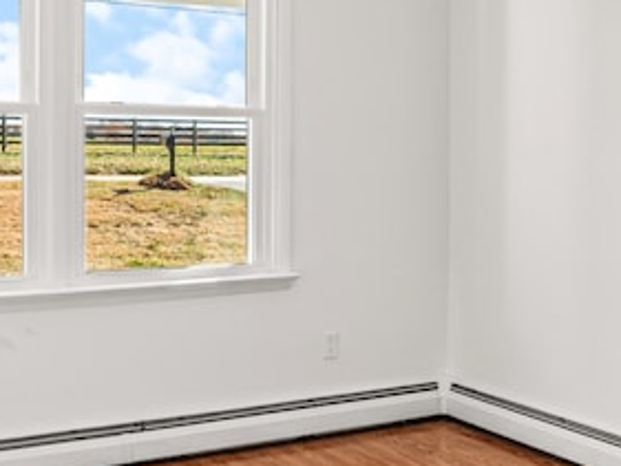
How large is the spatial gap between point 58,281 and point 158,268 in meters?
0.44

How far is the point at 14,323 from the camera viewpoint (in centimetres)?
378

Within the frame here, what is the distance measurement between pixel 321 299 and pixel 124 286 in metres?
0.93

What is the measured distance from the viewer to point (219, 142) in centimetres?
427

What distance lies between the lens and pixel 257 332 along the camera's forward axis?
431cm

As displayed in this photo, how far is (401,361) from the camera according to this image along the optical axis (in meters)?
4.70

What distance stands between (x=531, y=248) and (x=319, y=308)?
95cm

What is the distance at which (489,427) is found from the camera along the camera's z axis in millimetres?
4527

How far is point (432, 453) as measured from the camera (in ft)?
13.8

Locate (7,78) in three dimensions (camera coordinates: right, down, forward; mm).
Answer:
(-1172, -597, 3779)

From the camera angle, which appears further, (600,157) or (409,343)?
(409,343)

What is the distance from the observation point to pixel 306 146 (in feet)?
14.3

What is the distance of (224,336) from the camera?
423cm

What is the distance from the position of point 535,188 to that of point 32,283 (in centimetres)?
211

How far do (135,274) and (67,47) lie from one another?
3.14 ft

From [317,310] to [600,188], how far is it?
132 cm

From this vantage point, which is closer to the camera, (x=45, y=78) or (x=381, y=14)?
(x=45, y=78)

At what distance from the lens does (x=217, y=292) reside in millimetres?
4199

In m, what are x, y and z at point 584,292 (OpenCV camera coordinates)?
(1.09, 0.23, 4.06)

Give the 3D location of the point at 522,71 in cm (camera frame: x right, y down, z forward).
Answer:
(91, -70, 430)

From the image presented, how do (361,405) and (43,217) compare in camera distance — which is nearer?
(43,217)
